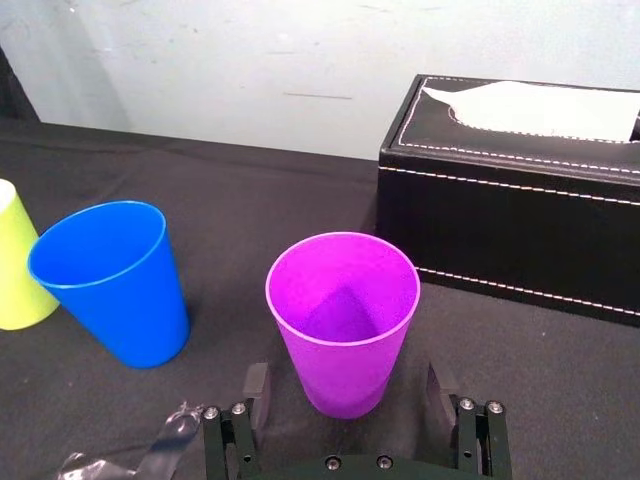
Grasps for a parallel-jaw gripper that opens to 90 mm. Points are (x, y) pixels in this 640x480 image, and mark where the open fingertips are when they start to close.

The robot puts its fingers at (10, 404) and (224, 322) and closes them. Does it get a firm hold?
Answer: No

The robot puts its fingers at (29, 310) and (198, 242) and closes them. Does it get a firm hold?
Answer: Yes

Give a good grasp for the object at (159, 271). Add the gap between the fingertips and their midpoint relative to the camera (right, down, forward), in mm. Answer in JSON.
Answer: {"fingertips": [[36, 322], [196, 245]], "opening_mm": 85, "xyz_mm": [-107, 18, 209]}

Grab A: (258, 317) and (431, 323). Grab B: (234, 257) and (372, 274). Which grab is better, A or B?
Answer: A

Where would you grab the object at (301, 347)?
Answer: [[251, 325], [436, 323]]

